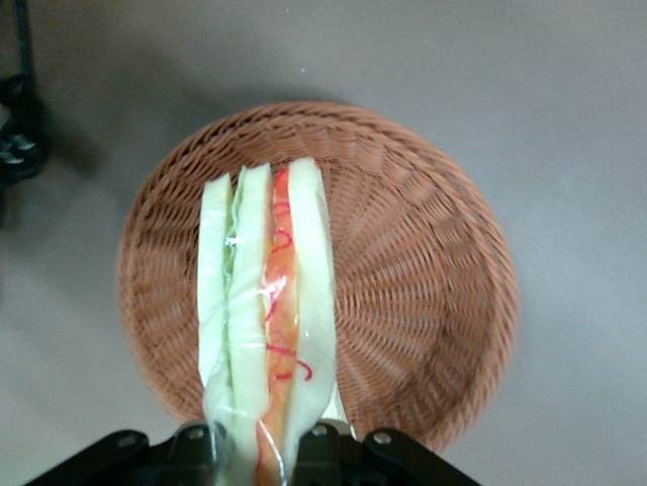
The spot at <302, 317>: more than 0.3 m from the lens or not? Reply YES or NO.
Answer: NO.
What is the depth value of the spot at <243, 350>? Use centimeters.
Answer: 12
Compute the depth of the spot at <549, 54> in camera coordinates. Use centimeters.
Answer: 27
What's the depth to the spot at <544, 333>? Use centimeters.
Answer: 32
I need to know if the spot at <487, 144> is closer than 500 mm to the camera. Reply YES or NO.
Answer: YES.
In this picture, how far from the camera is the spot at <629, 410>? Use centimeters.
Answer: 32
